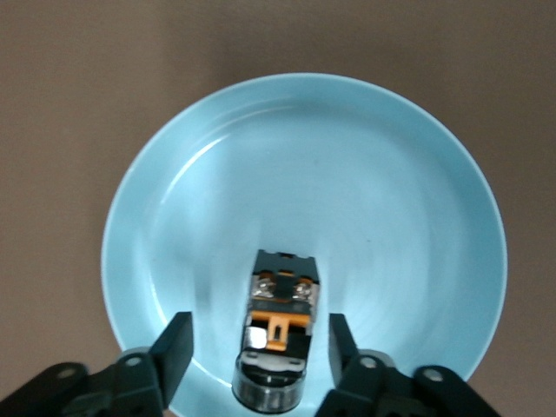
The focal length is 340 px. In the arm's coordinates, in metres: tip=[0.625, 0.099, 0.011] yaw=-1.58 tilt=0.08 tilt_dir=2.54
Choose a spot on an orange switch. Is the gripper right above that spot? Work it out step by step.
Orange switch: at (278, 316)
Where the gripper would land: (259, 339)
Gap right in the image ≈ 0.011 m
Gap up in the image ≈ 0.023 m
Image right, in the arm's axes = (cos(yaw), sin(yaw)) = (cos(-1.58), sin(-1.58)) = (-0.009, -1.000)
Image up, in the arm's axes = (-sin(yaw), cos(yaw)) = (1.000, -0.009)
Move = gap right × image right + gap up × image up = 0.011 × (-0.009, -1.000) + 0.023 × (1.000, -0.009) = (0.023, -0.011) m
Goal = tip + move = (0.625, 0.099) + (0.023, -0.011) = (0.648, 0.088) m
Distance to move = √(0.023² + (-0.011)²) = 0.025 m
Lined up (within 0.02 m)? 0.025 ≥ 0.02, so no
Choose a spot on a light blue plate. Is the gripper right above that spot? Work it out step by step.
Light blue plate: at (347, 173)
Where the gripper would land: (259, 339)
Gap right in the image ≈ 0.043 m
Gap up in the image ≈ 0.080 m
Image right, in the arm's axes = (cos(yaw), sin(yaw)) = (cos(-1.58), sin(-1.58)) = (-0.009, -1.000)
Image up, in the arm's axes = (-sin(yaw), cos(yaw)) = (1.000, -0.009)
Move = gap right × image right + gap up × image up = 0.043 × (-0.009, -1.000) + 0.080 × (1.000, -0.009) = (0.080, -0.044) m
Goal = tip + move = (0.625, 0.099) + (0.080, -0.044) = (0.705, 0.055) m
Distance to move = √(0.080² + (-0.044)²) = 0.091 m
Lined up (within 0.02 m)? 0.091 ≥ 0.02, so no
